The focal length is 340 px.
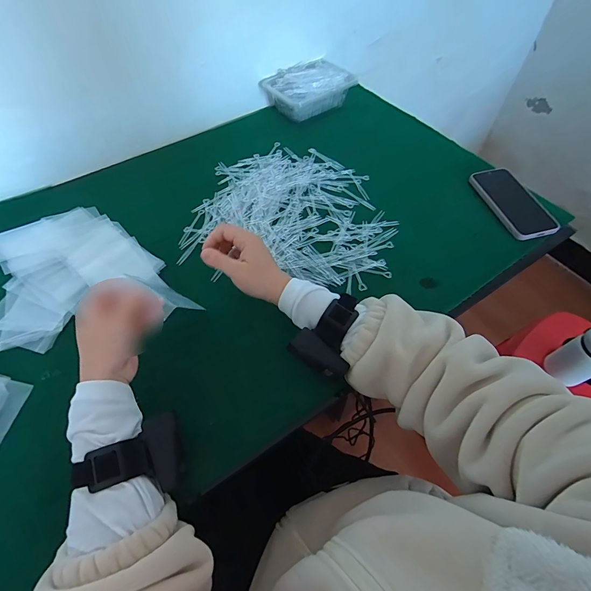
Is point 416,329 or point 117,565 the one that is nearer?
point 117,565

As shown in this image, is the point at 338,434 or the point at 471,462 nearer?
the point at 471,462

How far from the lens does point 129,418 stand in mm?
347

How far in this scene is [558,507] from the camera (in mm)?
221

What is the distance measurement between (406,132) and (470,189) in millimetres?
175

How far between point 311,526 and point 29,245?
0.579 meters

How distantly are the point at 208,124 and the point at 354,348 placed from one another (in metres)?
0.708

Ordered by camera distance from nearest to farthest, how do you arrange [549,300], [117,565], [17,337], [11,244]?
[117,565] < [17,337] < [11,244] < [549,300]

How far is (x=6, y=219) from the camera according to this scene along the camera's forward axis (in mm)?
578

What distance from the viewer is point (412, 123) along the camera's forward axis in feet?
2.231

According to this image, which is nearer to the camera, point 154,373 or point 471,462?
point 471,462

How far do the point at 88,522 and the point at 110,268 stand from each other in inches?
13.16

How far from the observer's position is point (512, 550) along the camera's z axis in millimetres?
158

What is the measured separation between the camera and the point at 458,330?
0.384 m

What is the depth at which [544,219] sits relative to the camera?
545 millimetres

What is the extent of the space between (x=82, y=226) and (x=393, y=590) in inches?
23.80

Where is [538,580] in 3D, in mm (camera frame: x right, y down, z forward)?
(106, 125, 149)

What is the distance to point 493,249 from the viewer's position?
0.560 m

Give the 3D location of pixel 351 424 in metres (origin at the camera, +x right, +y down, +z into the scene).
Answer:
(0.082, 0.192, 0.503)

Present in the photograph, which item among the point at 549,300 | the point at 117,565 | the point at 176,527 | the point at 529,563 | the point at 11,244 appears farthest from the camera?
the point at 549,300

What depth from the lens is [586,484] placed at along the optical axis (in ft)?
0.726

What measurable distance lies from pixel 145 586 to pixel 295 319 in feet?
0.913

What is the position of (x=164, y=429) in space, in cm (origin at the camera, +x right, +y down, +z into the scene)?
(-17.7, 18.1, 45.9)
